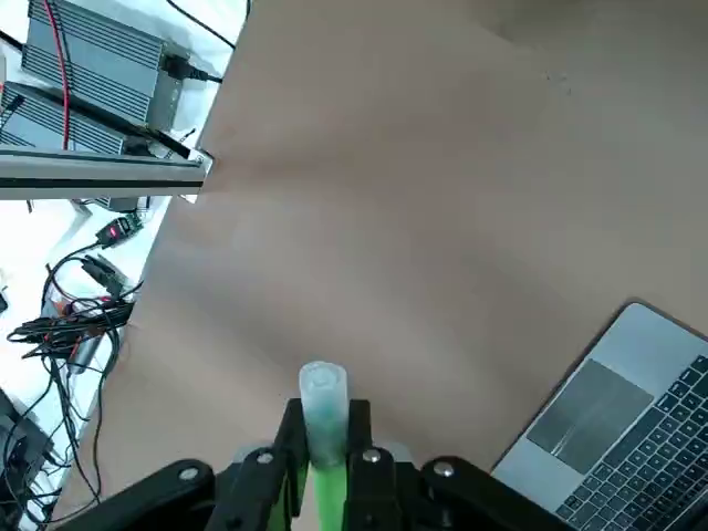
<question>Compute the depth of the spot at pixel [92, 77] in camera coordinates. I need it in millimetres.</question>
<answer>614 millimetres</answer>
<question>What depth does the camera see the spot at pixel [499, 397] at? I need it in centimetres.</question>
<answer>57.3 centimetres</answer>
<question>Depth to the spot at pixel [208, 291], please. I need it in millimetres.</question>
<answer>684 millimetres</answer>
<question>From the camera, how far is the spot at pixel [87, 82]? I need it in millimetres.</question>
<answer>618 millimetres</answer>
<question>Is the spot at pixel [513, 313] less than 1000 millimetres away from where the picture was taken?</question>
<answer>yes</answer>
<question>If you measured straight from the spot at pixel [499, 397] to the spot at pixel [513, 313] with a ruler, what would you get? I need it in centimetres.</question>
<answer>11.9 centimetres</answer>
